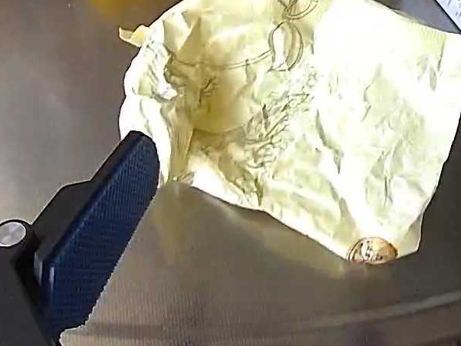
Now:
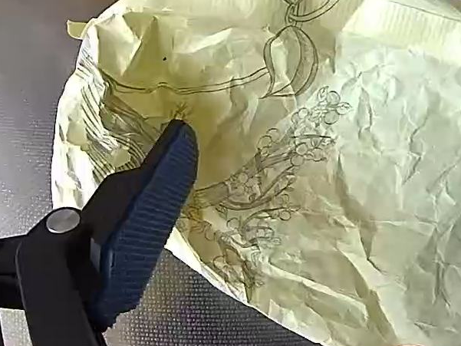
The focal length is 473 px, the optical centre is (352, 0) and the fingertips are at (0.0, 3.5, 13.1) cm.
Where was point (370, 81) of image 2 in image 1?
[337, 58]
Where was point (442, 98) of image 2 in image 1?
[384, 66]
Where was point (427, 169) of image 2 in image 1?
[375, 113]
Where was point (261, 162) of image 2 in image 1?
[266, 112]
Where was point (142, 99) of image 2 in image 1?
[189, 69]
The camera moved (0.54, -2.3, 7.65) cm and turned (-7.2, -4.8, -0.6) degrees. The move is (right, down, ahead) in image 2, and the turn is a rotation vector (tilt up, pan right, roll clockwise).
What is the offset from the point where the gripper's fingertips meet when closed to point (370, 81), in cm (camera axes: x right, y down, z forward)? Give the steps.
Match in image 1: (337, 58)
Lens distortion: small
Corrected for the turn = (337, 58) rotated by (7.2, 4.8, 0.6) degrees = (376, -2)
Parallax in y = -2 − 81 = -83 px
Pixels from centre = -2 − 0 = -2 px
Depth = (focal length × move down − pixels from centre × move ahead) / parallax = (473 × (-2.3) − (-2) × 7.65) / (-83) = (-1087.9 − (-15.3)) / (-83) = -1072.6 / (-83) = 12.9 cm
Right of the camera = (x − centre x) × depth / focal length = (370 − 352) × 12.9 / 473 = 0.5 cm
Down from the camera = (y − centre y) × depth / focal length = (81 − 0) × 12.9 / 473 = 2.2 cm
Offset = (right, down, depth) − fingertips = (0.5, 2.2, 12.9) − (0.0, 3.5, 13.1) = (0.5, -1.3, -0.2) cm
Would closing now pinch that exact spot? maybe
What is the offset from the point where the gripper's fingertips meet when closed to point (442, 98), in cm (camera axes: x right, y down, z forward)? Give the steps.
Match in image 1: (384, 66)
Lens distortion: small
Corrected for the turn = (384, 66) rotated by (7.2, 4.8, 0.6) degrees = (423, 7)
Parallax in y = 7 − 98 = -91 px
Pixels from centre = 7 − 0 = 7 px
Depth = (focal length × move down − pixels from centre × move ahead) / parallax = (473 × (-2.3) − 7 × 7.65) / (-91) = (-1087.9 − 53.55) / (-91) = -1141.45 / (-91) = 12.5 cm
Right of the camera ≈ 2.5 cm
Down from the camera ≈ 2.7 cm
Offset = (right, down, depth) − fingertips = (2.5, 2.7, 12.5) − (0.0, 3.5, 13.1) = (2.5, -0.8, -0.6) cm
Would closing now pinch that exact spot? maybe
